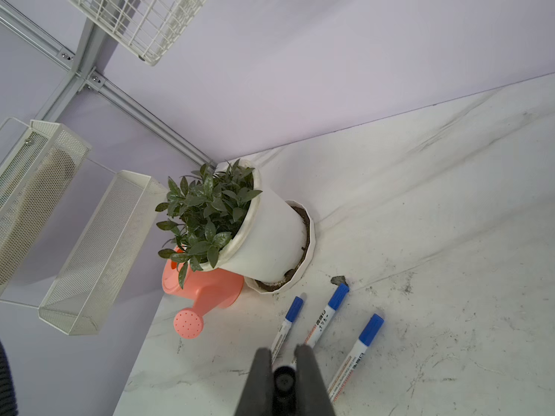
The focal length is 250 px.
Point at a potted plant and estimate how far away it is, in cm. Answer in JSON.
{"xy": [240, 231], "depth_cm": 30.9}
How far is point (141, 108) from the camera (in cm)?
66.1
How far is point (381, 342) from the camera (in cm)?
29.0
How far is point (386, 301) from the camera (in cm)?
30.4
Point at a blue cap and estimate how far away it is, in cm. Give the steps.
Pixel: (374, 324)
Edge pixels: (363, 343), (379, 316)
Span in the image = √((379 − 363)² + (343 − 316)²) = 31 px
Physical span ≈ 3.5 cm
Depth = focal length × physical span / span in the image = 250 × 3.5 / 31 = 28.2 cm
